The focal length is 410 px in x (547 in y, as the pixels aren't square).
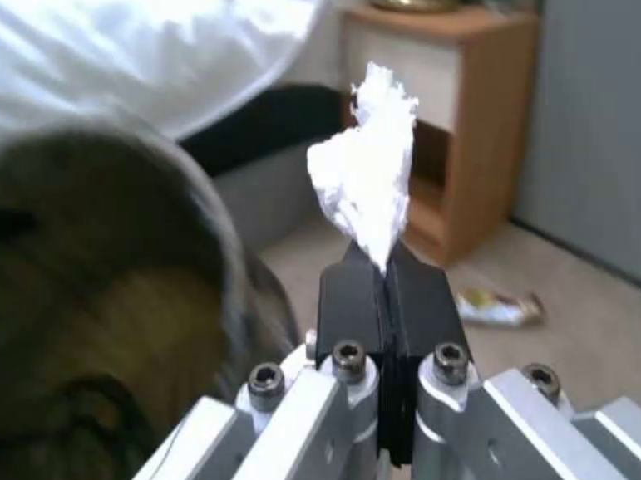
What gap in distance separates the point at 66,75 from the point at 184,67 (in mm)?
195

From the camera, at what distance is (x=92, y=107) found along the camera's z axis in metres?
0.709

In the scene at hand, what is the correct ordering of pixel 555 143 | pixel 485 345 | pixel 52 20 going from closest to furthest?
pixel 52 20 → pixel 485 345 → pixel 555 143

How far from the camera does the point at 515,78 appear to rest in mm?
933

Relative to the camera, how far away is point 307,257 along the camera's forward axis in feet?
3.513

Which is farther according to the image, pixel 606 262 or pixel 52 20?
pixel 606 262

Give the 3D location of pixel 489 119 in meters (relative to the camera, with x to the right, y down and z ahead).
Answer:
(0.387, -0.208, 0.918)

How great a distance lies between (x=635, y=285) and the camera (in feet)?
2.993

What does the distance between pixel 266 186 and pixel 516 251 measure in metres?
0.668

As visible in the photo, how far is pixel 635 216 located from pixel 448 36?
544 millimetres

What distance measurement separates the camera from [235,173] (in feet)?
3.230

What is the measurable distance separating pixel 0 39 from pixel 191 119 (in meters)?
0.310

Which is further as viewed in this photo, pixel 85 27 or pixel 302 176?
pixel 302 176

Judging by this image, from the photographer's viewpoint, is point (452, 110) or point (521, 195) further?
point (521, 195)

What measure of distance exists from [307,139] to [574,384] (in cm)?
75.3

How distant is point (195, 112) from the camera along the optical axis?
849 millimetres

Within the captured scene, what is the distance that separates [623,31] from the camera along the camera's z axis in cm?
80.4

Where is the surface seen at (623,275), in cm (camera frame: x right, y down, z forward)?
(73.1, 6.4, 93.3)

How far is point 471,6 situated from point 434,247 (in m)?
0.457

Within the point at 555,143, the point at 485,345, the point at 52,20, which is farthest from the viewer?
the point at 555,143

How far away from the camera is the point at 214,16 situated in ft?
2.558

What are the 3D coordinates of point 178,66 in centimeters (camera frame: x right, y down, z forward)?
(-26.5, -24.2, 77.3)

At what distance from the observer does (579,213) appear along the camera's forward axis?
38.79 inches
